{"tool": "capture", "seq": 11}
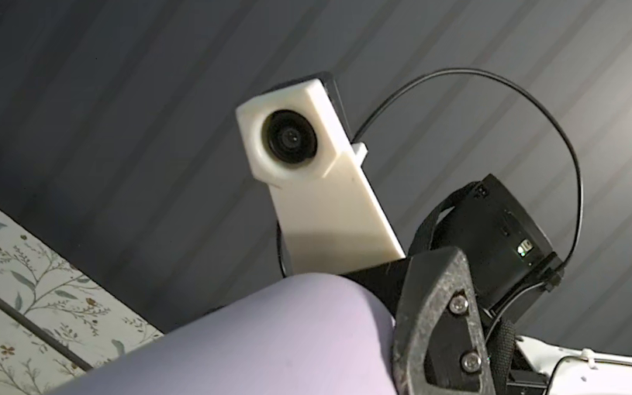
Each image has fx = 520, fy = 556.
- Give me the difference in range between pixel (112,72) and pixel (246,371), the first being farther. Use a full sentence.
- Behind pixel (246,371), at a greater camera distance, sits pixel (112,72), by 23.7 inches.
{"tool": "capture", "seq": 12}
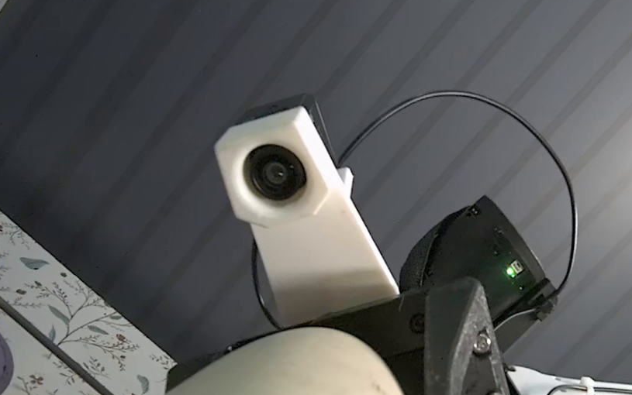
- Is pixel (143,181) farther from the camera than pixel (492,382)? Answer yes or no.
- Yes
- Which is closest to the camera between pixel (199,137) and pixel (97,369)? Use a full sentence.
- Of pixel (199,137) and pixel (97,369), the one in front from the camera's view is pixel (97,369).
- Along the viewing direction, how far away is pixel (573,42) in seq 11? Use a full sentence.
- The picture puts pixel (573,42) in seq 11 at a depth of 24.1 inches.
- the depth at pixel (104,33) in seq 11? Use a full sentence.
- Pixel (104,33) in seq 11 appears at a camera distance of 27.2 inches.
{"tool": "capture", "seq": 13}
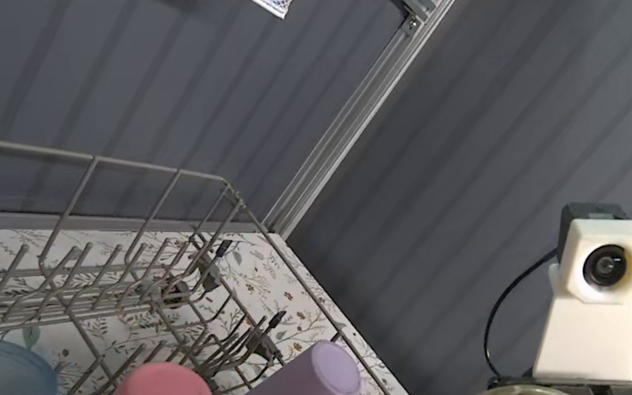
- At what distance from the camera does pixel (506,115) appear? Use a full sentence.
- From the viewpoint of this photo, pixel (506,115) is 32.2 inches away.
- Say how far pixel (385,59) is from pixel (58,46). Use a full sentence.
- Pixel (58,46) lies at a distance from pixel (385,59) of about 19.2 inches.
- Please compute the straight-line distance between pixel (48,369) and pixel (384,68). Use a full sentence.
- The Euclidean distance from pixel (48,369) to pixel (384,68) measures 28.6 inches.
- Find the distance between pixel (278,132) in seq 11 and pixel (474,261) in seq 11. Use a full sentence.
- The vector from pixel (278,132) in seq 11 to pixel (474,261) in seq 11 has a length of 4.9 inches.
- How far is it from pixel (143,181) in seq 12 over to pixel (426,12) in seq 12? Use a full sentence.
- The segment joining pixel (143,181) in seq 12 and pixel (426,12) in seq 12 has a length of 15.7 inches.
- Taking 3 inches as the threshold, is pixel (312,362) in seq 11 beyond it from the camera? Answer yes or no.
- Yes
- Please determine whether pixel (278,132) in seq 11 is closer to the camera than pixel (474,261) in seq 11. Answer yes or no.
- Yes
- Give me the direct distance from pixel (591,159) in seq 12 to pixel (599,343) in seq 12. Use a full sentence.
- The segment joining pixel (591,159) in seq 12 and pixel (599,343) in seq 12 has a length of 9.2 inches.
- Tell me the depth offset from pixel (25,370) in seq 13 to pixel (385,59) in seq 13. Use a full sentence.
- Compared with pixel (25,370) in seq 13, pixel (385,59) in seq 13 is farther from the lens by 24.2 inches.
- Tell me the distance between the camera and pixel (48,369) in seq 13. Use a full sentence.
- In camera coordinates, pixel (48,369) in seq 13 has a depth of 12.7 inches.
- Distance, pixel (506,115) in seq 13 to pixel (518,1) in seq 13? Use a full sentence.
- A string stretched from pixel (506,115) in seq 13 to pixel (518,1) in seq 13 would measure 6.3 inches.
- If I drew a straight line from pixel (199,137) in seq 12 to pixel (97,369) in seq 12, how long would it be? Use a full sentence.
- Pixel (199,137) in seq 12 and pixel (97,369) in seq 12 sit about 10.9 inches from each other.
